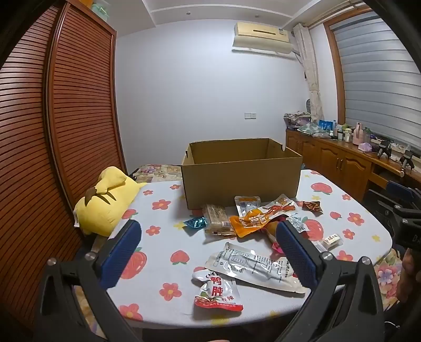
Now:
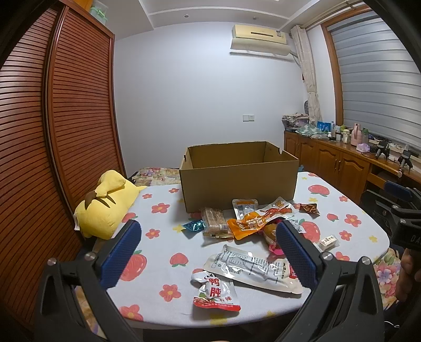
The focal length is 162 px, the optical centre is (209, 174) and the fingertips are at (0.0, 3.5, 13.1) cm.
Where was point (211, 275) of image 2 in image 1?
[213, 274]
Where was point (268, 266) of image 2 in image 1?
[271, 265]
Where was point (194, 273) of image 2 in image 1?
[195, 272]
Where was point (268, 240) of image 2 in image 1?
[272, 238]
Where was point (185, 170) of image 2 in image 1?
[187, 166]
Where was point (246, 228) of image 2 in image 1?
[249, 226]
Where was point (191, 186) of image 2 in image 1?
[192, 182]
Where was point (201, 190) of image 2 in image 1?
[203, 186]
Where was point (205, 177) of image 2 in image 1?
[207, 173]
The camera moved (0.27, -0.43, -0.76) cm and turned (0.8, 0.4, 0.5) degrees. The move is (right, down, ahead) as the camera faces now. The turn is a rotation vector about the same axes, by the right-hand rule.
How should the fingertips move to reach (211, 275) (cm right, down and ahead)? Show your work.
In image 1: (213, 274)
Lens distortion: too large to triangulate
Estimated depth ≈ 22.6 cm
Right of the camera ≈ 0.4 cm
Down from the camera ≈ 16.5 cm
Offset = (right, down, depth) - fingertips = (0.4, 16.5, 22.6) - (0.0, 3.5, 13.1) = (0.4, 13.0, 9.5) cm
Is that point where the fingertips would close? no
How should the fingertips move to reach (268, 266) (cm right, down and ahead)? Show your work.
In image 1: (271, 265)
Lens distortion: too large to triangulate
Estimated depth ≈ 22.5 cm
Right of the camera ≈ 9.9 cm
Down from the camera ≈ 15.4 cm
Offset = (right, down, depth) - fingertips = (9.9, 15.4, 22.5) - (0.0, 3.5, 13.1) = (9.9, 11.9, 9.4) cm
Is that point where the fingertips would close? no
